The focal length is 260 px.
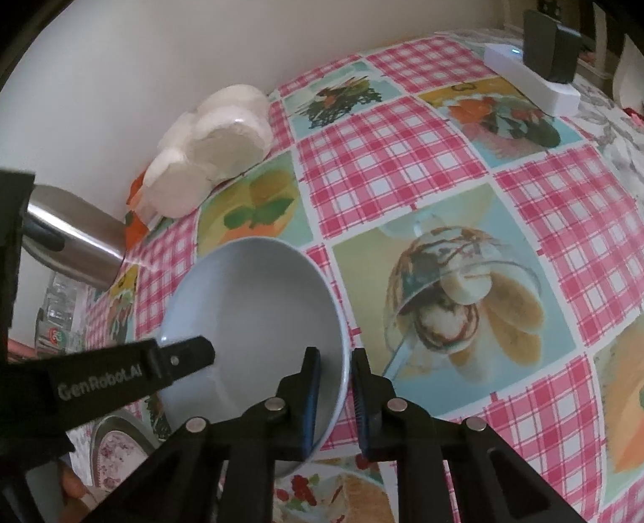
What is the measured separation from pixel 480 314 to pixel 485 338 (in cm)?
1.3

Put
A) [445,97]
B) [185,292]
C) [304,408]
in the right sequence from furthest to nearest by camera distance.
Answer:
[445,97] → [185,292] → [304,408]

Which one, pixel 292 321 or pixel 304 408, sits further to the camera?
pixel 292 321

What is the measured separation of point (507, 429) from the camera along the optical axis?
0.269 ft

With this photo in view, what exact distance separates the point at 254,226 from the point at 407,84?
0.687 ft

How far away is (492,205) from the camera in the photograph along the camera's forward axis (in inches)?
5.16

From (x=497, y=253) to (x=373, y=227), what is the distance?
78 mm

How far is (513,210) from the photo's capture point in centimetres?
12.4

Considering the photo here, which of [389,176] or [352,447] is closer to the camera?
[352,447]

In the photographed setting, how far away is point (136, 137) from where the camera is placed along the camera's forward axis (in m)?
0.330

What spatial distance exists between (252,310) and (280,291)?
0.073ft

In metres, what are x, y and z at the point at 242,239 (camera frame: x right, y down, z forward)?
(-0.040, -0.012, 0.124)

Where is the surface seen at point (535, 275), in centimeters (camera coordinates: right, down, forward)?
(11.7, 0.4, 10.6)

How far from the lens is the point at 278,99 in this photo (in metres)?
0.297

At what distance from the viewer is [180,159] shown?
0.204 m

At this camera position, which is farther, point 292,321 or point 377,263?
point 377,263

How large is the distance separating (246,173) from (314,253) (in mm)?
132

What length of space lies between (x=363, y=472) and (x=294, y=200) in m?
0.189

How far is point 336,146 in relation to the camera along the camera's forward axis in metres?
0.202

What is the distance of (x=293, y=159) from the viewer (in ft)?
0.718

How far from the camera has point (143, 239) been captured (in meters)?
0.281

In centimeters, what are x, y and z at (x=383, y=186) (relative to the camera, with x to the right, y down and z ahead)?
(4.1, -5.2, 16.8)

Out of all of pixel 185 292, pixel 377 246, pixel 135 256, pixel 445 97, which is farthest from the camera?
pixel 135 256
